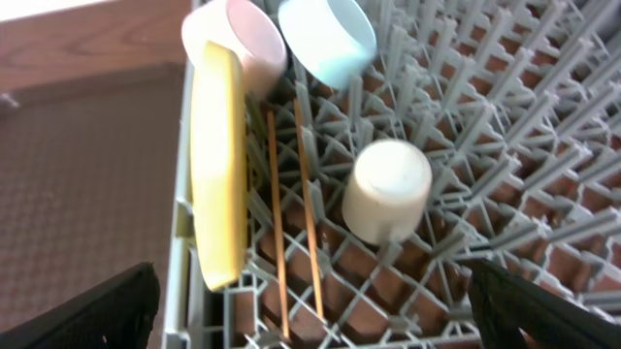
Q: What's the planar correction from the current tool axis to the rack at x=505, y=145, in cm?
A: right by 21; down by 4
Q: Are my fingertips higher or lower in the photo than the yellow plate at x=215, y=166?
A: Lower
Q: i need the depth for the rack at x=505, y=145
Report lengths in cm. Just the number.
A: 33
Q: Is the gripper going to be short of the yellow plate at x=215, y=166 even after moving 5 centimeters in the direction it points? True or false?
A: True
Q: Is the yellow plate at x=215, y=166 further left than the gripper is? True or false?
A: True
